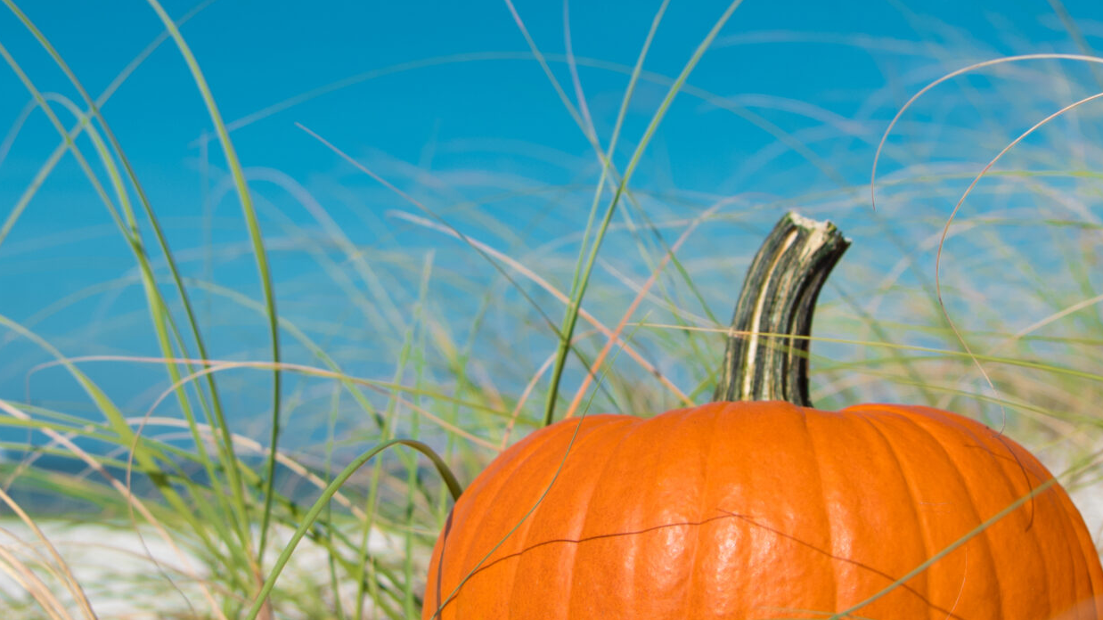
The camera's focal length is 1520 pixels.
Say whether point <850, 518> sits closer to the lens than the pumpkin stem at pixel <778, 312> does. (Y/N)
=> Y
How far does the camera sit from point <878, 612>?
=> approx. 0.471 m
From the camera, how far is point <851, 591>?
=> approx. 0.472 m
In this image, is point <535, 559> over 0.4 m away from the camera? (Y/N)
=> Y
